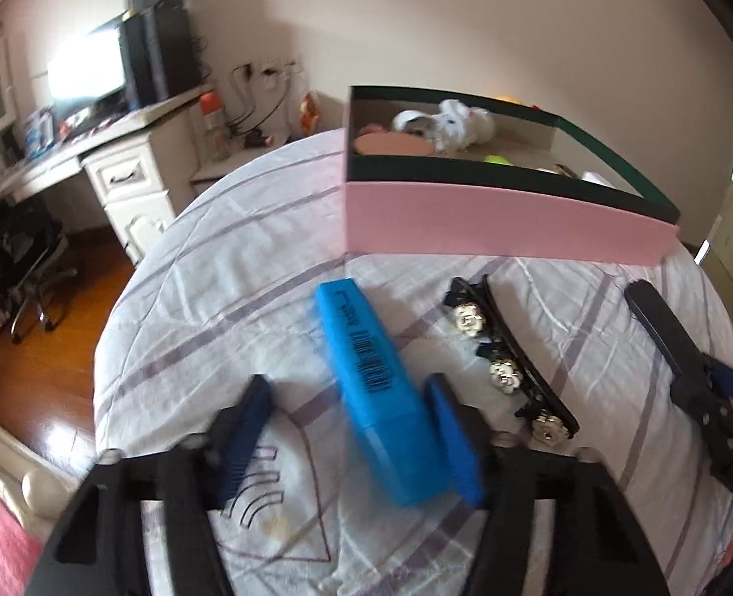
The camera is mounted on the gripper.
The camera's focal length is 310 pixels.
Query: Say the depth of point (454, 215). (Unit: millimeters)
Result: Roughly 160 mm from the viewpoint.
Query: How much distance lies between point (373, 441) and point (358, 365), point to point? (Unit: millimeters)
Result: Somewhere around 29 mm.
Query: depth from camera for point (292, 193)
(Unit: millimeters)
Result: It's roughly 218 mm from the lens.
